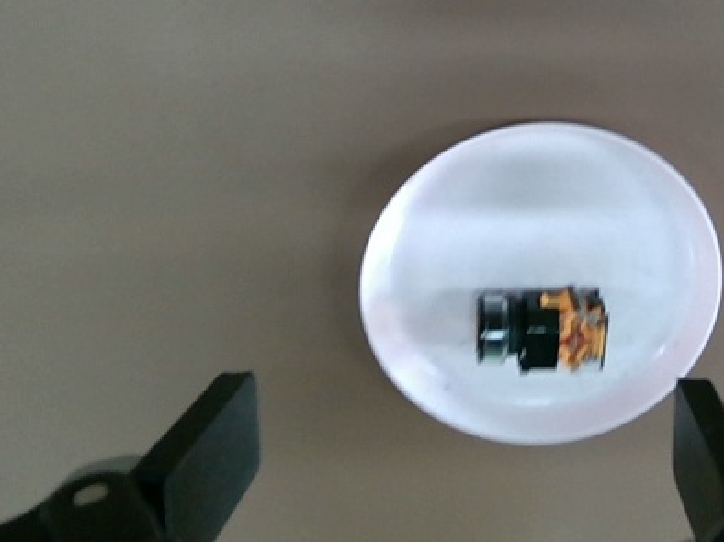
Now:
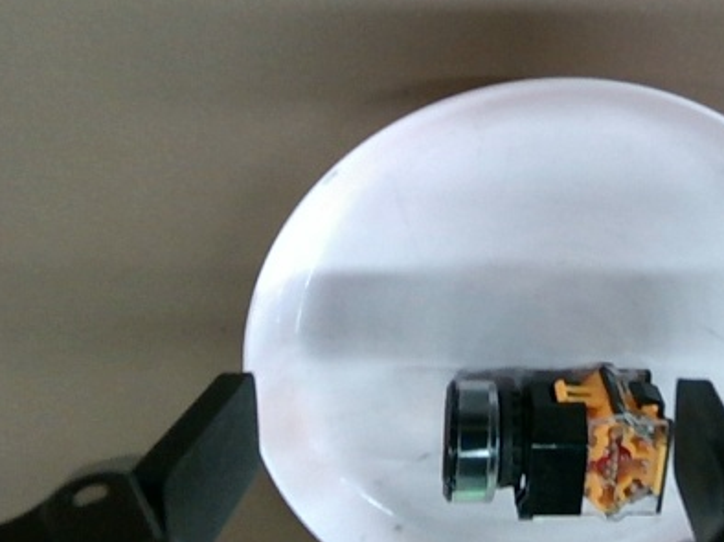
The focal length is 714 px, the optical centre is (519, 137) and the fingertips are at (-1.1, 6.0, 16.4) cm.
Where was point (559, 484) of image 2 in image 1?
[543, 352]
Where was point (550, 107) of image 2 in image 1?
[537, 136]
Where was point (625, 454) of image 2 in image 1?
[581, 336]
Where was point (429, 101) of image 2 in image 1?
[462, 133]
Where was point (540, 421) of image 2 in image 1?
[531, 318]
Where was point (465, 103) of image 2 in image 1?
[485, 137]
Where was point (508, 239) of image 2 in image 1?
[512, 210]
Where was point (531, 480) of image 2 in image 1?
[527, 351]
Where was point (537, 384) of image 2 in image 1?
[530, 297]
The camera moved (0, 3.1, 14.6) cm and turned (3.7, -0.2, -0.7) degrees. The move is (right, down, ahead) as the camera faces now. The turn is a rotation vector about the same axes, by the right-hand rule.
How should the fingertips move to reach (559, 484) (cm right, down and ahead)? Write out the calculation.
In image 1: (543, 352)
Lens distortion: small
Corrected for the turn = (543, 352) rotated by (-3.7, 0.2, 0.7) degrees = (543, 404)
Disparity in y = 404 − 484 = -80 px
Pixels from centre = 404 − 137 = 267 px
Depth = (focal length × move down − pixels from centre × move ahead) ÷ disparity = (714 × 3.1 − 267 × 14.6) ÷ (-80) = (2213.4 − 3898.2) ÷ (-80) = -1684.8 ÷ (-80) = 21.1 cm
Right of the camera = (x − centre x) × depth ÷ focal length = (559 − 519) × 21.1 ÷ 714 = 1.2 cm
Down from the camera = (y − centre y) × depth ÷ focal length = (484 − 137) × 21.1 ÷ 714 = 10.3 cm
From the fingertips = (right, down, depth) − fingertips = (1.2, 10.3, 21.1) − (-1.1, 6.0, 16.4) = (2.3, 4.3, 4.7) cm
Between the fingers? no
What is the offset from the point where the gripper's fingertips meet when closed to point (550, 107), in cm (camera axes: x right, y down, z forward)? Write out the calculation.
In image 1: (537, 136)
Lens distortion: small
Corrected for the turn = (537, 136) rotated by (-3.7, 0.2, 0.7) degrees = (539, 182)
Disparity in y = 182 − 107 = 75 px
Pixels from centre = 182 − 137 = 45 px
Depth = (focal length × move down − pixels from centre × move ahead) ÷ disparity = (714 × 3.1 − 45 × 14.6) ÷ 75 = (2213.4 − 657) ÷ 75 = 1556.4 ÷ 75 = 20.8 cm
Right of the camera = (x − centre x) × depth ÷ focal length = (550 − 519) × 20.8 ÷ 714 = 0.9 cm
Down from the camera = (y − centre y) × depth ÷ focal length = (107 − 137) × 20.8 ÷ 714 = -0.9 cm
From the fingertips = (right, down, depth) − fingertips = (0.9, -0.9, 20.8) − (-1.1, 6.0, 16.4) = (2.0, -6.9, 4.4) cm
Between the fingers? no
